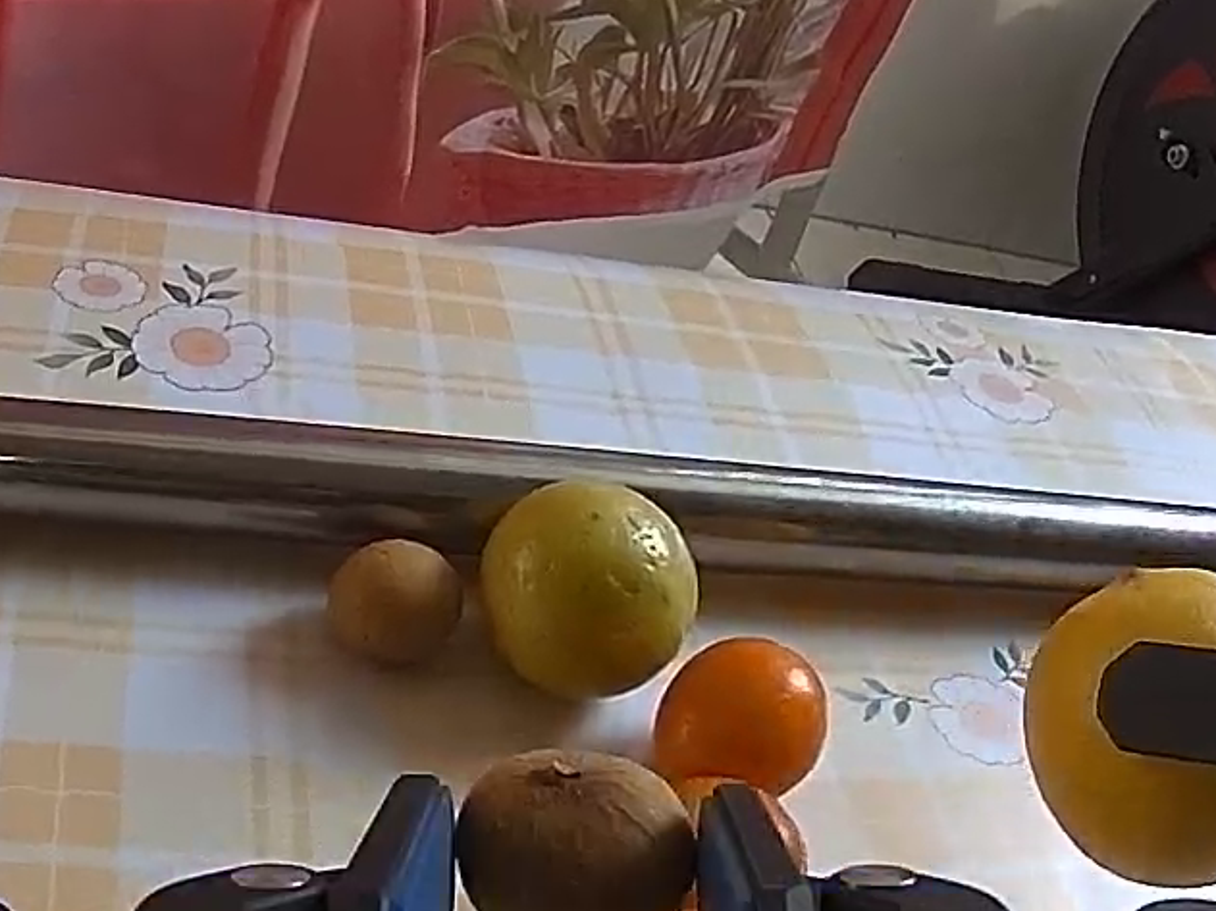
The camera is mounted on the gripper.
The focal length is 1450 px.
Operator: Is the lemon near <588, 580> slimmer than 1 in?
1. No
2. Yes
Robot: 1
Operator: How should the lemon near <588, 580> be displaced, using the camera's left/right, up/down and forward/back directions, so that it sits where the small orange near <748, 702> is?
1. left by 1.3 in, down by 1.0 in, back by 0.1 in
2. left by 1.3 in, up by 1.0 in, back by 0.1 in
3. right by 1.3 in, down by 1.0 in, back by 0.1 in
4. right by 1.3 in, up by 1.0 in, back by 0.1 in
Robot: 3
